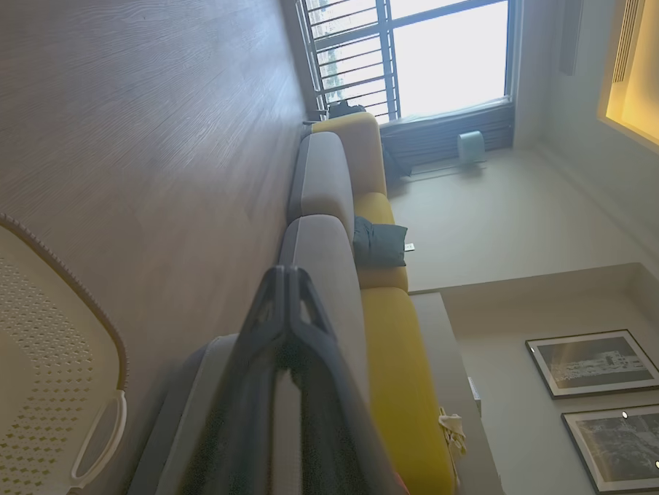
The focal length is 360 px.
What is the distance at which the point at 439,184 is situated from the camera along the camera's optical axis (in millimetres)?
3436

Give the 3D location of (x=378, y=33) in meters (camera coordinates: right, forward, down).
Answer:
(0.457, 3.330, -2.014)

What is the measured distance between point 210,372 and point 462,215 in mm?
2735

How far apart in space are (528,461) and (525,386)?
0.416 m

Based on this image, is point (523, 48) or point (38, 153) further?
point (523, 48)

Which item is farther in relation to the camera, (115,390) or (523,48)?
(523,48)

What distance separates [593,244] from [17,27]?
121.12 inches

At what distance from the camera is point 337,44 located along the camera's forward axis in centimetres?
337.1

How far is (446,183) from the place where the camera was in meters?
3.434

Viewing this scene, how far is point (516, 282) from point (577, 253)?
46.7cm

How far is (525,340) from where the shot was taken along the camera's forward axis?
7.842 feet

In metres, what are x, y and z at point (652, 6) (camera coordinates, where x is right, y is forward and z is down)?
(2.191, 2.417, -1.634)

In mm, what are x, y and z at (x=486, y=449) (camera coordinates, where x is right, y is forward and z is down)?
(687, 1652, 891)

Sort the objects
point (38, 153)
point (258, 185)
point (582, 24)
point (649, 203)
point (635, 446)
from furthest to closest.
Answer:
point (582, 24)
point (649, 203)
point (635, 446)
point (258, 185)
point (38, 153)

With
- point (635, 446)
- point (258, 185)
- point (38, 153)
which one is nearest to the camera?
point (38, 153)

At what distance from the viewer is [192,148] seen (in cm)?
102.2

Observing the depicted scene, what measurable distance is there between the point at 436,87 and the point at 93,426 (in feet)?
12.831

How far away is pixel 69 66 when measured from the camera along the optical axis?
59.3cm

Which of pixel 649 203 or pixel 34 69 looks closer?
pixel 34 69

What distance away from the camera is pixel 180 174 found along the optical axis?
936 millimetres

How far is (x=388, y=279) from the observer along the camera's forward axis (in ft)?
7.009

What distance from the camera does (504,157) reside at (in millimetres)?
3623

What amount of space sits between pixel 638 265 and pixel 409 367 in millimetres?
1758
